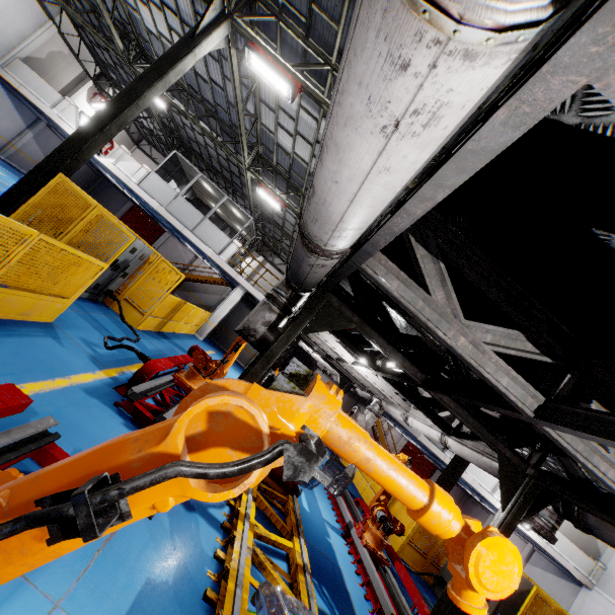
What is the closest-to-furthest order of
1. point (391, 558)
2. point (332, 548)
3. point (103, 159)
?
1. point (332, 548)
2. point (391, 558)
3. point (103, 159)

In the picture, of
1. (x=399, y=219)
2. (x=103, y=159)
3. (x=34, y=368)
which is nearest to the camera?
(x=399, y=219)

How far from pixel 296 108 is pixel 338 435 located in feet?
41.4

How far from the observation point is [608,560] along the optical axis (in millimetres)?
19436

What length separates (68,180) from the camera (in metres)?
6.51

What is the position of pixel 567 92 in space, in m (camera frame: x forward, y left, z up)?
(0.81, -0.65, 0.53)

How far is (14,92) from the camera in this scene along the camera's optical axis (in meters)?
19.5

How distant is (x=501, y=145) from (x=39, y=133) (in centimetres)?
3126

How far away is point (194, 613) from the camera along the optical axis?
315 cm

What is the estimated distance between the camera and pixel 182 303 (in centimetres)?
1228

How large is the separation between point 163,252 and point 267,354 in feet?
96.4

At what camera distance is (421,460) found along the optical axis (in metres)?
31.0

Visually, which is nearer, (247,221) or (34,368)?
(34,368)

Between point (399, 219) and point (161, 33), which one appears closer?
point (399, 219)

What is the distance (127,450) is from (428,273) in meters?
2.47

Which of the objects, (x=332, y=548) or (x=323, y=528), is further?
(x=323, y=528)

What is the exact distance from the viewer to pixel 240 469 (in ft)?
3.15

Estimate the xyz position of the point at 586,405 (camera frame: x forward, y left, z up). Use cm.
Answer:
(280, -240, -85)

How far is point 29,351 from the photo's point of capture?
16.0 ft

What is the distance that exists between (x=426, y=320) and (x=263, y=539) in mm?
4495

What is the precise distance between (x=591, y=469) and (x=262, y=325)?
375 centimetres

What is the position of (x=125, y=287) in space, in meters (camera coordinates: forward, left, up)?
(10.28, 5.80, 0.64)

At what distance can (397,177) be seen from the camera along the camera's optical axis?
1.38 meters
